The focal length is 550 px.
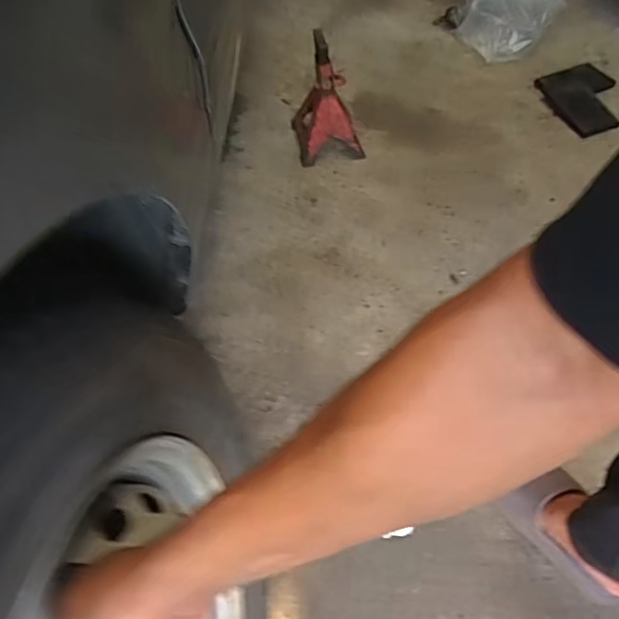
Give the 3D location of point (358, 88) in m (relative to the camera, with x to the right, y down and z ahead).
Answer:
(0.143, -0.644, 1.543)

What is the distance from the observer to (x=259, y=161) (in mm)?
1410

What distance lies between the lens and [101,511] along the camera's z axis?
0.479 meters

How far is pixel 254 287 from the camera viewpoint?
120.2cm

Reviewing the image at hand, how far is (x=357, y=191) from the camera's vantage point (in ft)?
4.404

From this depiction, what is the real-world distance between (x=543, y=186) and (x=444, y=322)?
121.5 cm

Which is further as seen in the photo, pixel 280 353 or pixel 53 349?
pixel 280 353

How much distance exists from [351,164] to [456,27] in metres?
0.711

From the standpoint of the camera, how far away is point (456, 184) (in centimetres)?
133.2

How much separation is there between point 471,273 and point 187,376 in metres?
0.810

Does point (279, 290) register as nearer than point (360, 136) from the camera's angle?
Yes

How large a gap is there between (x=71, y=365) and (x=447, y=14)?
5.911ft

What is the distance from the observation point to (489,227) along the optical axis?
1.254 meters

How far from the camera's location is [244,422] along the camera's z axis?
106.2 centimetres

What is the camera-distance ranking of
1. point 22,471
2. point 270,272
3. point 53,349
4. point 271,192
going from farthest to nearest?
1. point 271,192
2. point 270,272
3. point 53,349
4. point 22,471

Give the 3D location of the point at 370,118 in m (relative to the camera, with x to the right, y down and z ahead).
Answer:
(0.169, -0.529, 1.472)

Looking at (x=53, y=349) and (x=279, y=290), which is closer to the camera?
(x=53, y=349)

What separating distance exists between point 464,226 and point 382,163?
28.2cm

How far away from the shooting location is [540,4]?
5.373 feet

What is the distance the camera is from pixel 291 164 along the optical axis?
139.0 cm

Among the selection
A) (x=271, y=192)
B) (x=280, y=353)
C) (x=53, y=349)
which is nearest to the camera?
(x=53, y=349)

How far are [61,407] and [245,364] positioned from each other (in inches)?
28.21

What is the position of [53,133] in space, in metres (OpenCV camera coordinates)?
(-0.572, -0.401, 1.252)
